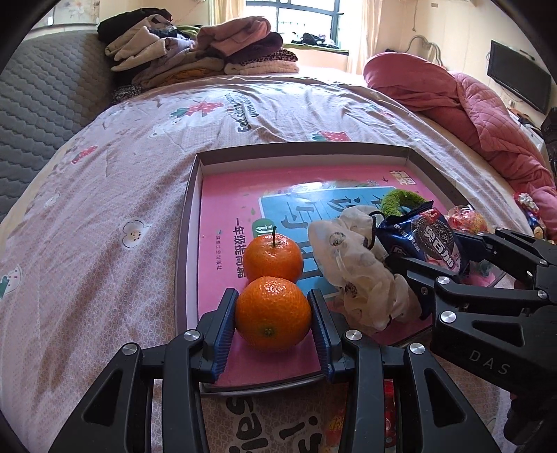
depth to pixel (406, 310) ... 9.6 centimetres
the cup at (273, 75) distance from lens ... not in frame
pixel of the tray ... (190, 223)
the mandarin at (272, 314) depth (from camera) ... 9.5 centimetres
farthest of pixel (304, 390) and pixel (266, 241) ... pixel (266, 241)
